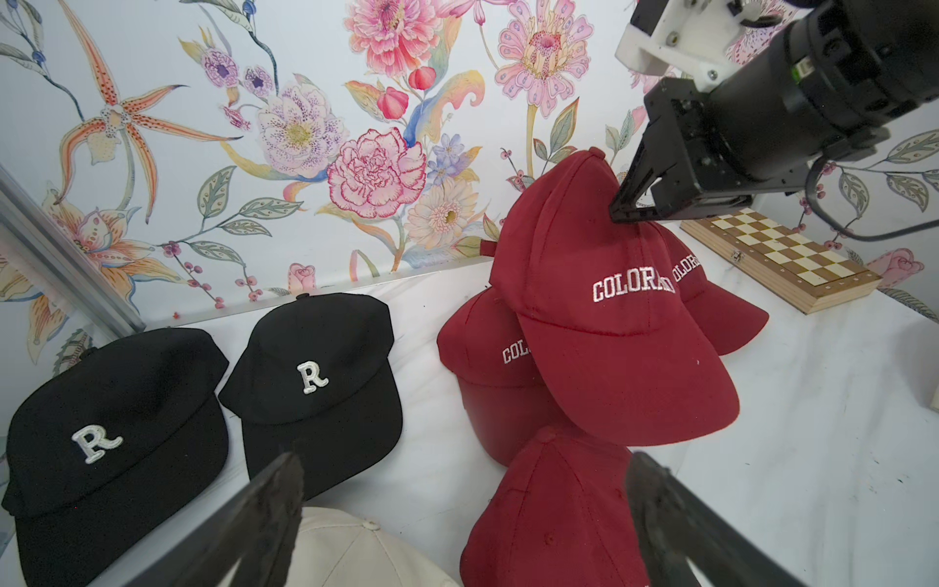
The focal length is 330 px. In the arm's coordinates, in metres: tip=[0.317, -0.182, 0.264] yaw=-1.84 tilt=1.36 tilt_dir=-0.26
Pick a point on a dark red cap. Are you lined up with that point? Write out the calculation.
Dark red cap: pixel (510, 404)
Where the gripper would land if lowered straight down: below the image
Gap right in the image ≈ 0.040 m
Gap up in the image ≈ 0.162 m
Image right, in the arm's axes = (cos(yaw), sin(yaw)) = (cos(-1.84), sin(-1.84)) = (-0.266, -0.964)
Image up, in the arm's axes = (-sin(yaw), cos(yaw)) = (0.964, -0.266)
Move = gap right × image right + gap up × image up = 0.040 × (-0.266, -0.964) + 0.162 × (0.964, -0.266) = (0.146, -0.082) m
New position = tip + move = (0.317, -0.182) + (0.146, -0.082) = (0.463, -0.264) m
Distance to move = √(0.146² + (-0.082)²) = 0.167 m
Lined up (within 0.02 m)? 0.167 ≥ 0.02, so no
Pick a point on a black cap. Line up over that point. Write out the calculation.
Black cap: pixel (311, 392)
Where the gripper would land if lowered straight down: below the image
Gap right in the image ≈ -0.173 m
Gap up in the image ≈ 0.165 m
Image right, in the arm's axes = (cos(yaw), sin(yaw)) = (cos(-1.84), sin(-1.84)) = (-0.266, -0.964)
Image up, in the arm's axes = (-sin(yaw), cos(yaw)) = (0.964, -0.266)
Move = gap right × image right + gap up × image up = -0.173 × (-0.266, -0.964) + 0.165 × (0.964, -0.266) = (0.205, 0.123) m
New position = tip + move = (0.317, -0.182) + (0.205, 0.123) = (0.522, -0.059) m
Distance to move = √(0.205² + 0.123²) = 0.239 m
Lined up before the move (within 0.02 m)? 0.239 ≥ 0.02, so no
